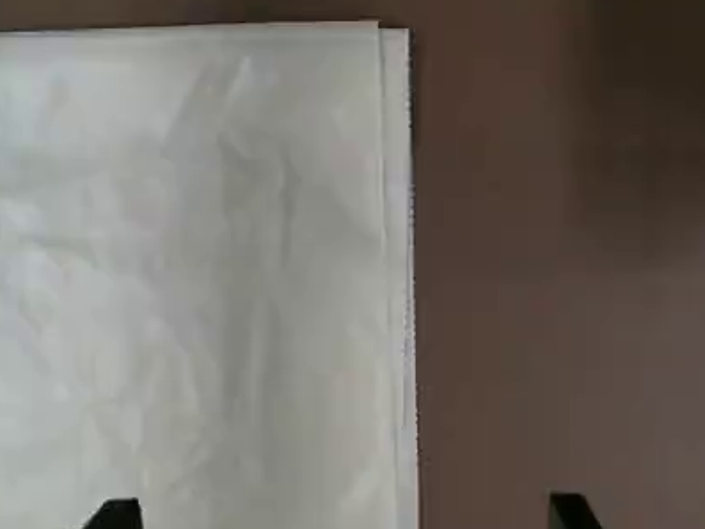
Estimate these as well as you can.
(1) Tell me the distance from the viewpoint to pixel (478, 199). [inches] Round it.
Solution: approximately 20 in
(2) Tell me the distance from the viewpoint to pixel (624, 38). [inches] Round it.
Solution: approximately 19 in
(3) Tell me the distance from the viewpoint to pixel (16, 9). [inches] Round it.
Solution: approximately 20 in
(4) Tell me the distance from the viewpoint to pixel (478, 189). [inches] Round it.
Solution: approximately 20 in
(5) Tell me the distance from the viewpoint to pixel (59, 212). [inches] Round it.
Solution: approximately 20 in
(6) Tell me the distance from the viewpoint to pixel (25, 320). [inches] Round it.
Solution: approximately 21 in
